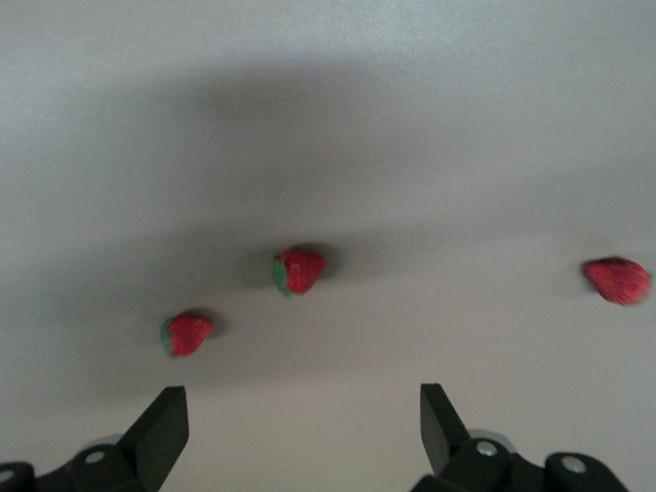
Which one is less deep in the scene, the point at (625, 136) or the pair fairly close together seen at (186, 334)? The point at (625, 136), by the look of it.
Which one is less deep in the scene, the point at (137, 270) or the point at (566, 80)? The point at (566, 80), by the look of it.
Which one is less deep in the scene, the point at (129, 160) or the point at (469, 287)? The point at (129, 160), by the look of it.
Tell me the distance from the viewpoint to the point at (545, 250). It's roughly 282 millimeters from the lens.
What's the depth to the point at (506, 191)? About 262 millimeters from the camera.
